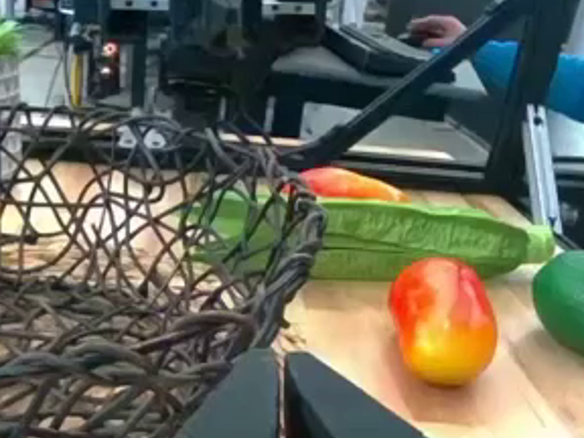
(1) Less than 80 cm from the camera: is that where the spot at pixel (11, 299) is?
Solution: Yep
(2) Camera-to-spot at pixel (457, 416) range (cm)? Reply in plain English.
Solution: That's 33.6 cm.
(3) Estimate depth: the spot at pixel (457, 400). Measure in cm. Reply in plain English.
Solution: About 35.1 cm.
(4) Tell me the distance between the spot at pixel (483, 370) and the spot at pixel (457, 108). Measure in cm. Reply in plain English.
Solution: Looks like 48.4 cm.
